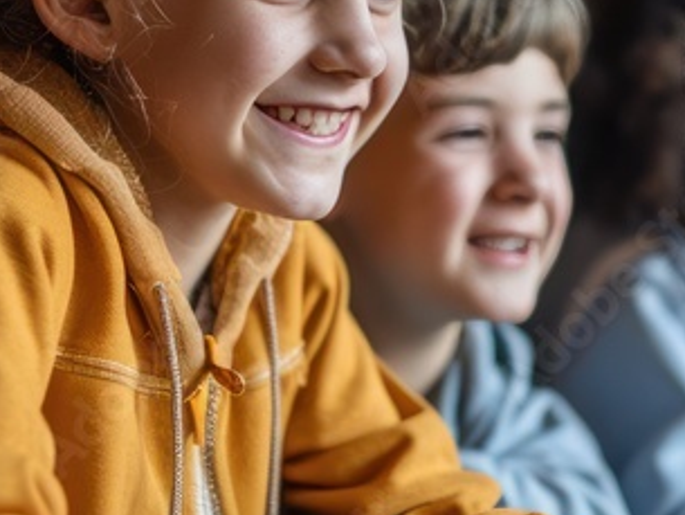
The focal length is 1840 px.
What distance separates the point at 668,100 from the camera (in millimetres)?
1539

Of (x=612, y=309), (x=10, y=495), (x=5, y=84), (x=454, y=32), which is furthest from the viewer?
(x=612, y=309)

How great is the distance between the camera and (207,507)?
100 centimetres

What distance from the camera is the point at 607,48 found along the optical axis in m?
1.60

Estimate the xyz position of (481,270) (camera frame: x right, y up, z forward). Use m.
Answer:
(0.10, -0.01, 1.26)

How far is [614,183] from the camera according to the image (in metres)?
1.61

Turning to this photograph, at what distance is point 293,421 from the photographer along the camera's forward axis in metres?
1.08

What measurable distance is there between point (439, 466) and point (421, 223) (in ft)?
0.73

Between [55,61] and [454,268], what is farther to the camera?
[454,268]

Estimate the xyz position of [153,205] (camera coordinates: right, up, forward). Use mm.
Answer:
(-103, 28, 1007)

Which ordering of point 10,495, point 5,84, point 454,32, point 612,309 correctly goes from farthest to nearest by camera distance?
point 612,309 → point 454,32 → point 5,84 → point 10,495

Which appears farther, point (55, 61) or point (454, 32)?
point (454, 32)

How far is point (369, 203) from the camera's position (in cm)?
128

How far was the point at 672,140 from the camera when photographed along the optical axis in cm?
154

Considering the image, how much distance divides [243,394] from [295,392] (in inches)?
2.3

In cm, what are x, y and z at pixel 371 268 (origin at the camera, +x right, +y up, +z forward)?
(2, -1, 130)

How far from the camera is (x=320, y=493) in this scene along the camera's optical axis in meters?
1.08

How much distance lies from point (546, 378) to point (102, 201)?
0.63m

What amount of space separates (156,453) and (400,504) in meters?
0.16

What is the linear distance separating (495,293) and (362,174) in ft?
0.41

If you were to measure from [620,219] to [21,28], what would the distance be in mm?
718

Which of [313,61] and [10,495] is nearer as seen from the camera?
[10,495]

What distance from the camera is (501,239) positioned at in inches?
49.8
